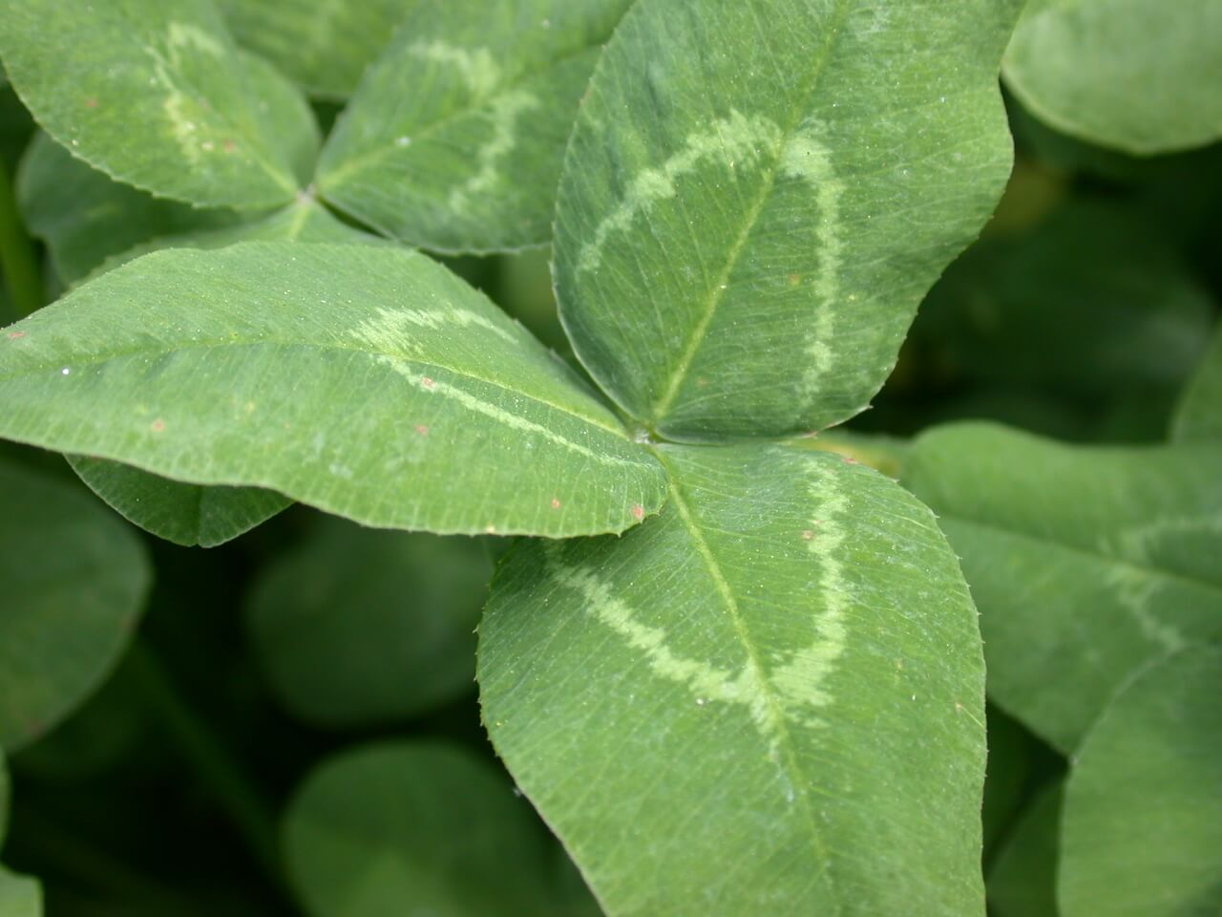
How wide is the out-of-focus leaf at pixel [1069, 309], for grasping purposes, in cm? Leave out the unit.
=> 1.4
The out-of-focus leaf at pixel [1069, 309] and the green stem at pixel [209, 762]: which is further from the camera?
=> out-of-focus leaf
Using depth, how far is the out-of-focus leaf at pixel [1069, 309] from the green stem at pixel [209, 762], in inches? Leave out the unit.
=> 2.9
